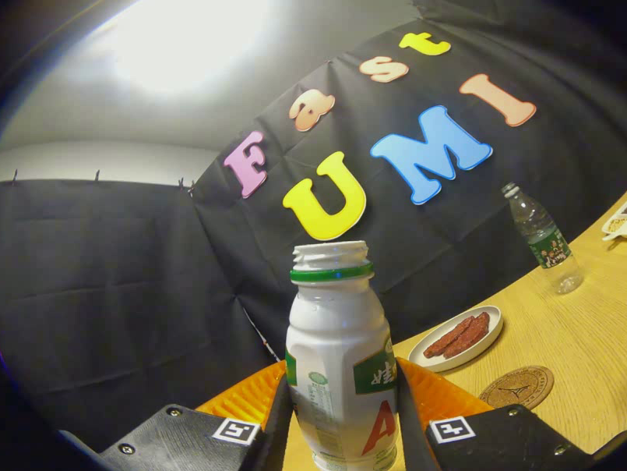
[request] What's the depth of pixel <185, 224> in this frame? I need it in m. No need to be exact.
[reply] 1.19 m
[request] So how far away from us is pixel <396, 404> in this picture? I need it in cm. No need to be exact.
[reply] 9 cm
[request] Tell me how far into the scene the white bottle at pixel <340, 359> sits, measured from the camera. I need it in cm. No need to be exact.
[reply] 9 cm
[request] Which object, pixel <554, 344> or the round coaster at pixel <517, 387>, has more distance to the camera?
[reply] Pixel <554, 344>
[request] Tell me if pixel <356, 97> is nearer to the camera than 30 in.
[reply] No
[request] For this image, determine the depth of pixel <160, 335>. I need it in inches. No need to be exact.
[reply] 30 in
